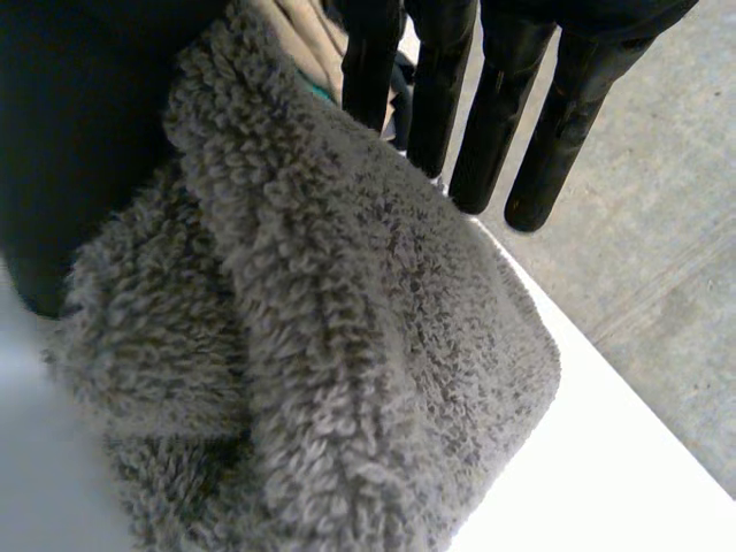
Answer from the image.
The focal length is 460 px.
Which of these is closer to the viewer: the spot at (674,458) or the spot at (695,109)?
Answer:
The spot at (674,458)
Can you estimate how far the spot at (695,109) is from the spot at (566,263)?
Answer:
24.5 cm
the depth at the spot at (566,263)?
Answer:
63.6 cm
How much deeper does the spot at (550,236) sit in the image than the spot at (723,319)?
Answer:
13.9 cm
